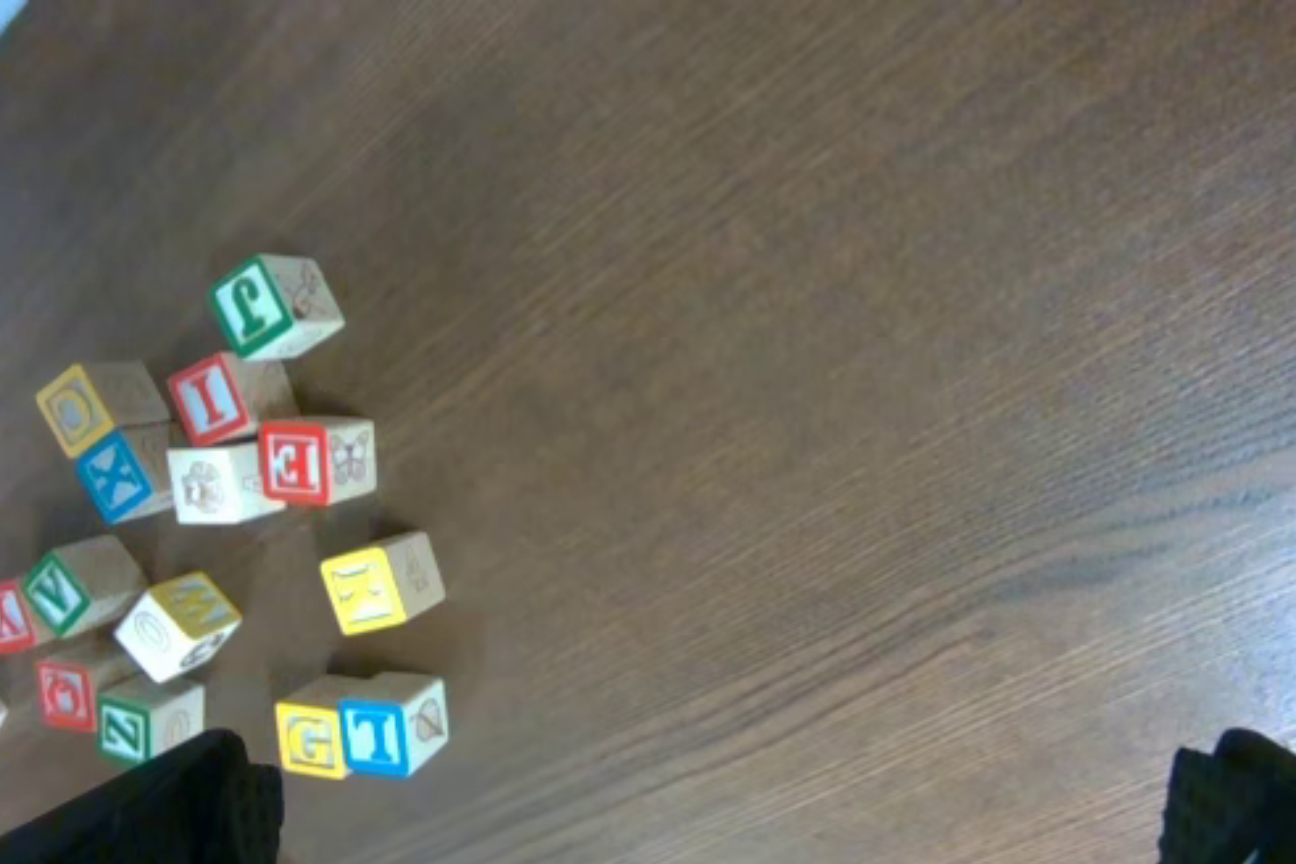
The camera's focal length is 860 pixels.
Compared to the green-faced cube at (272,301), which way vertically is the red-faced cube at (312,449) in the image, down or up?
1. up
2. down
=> 2
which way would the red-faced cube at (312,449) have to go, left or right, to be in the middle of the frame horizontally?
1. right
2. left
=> 1
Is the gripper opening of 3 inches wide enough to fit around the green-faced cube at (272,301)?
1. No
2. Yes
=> 2
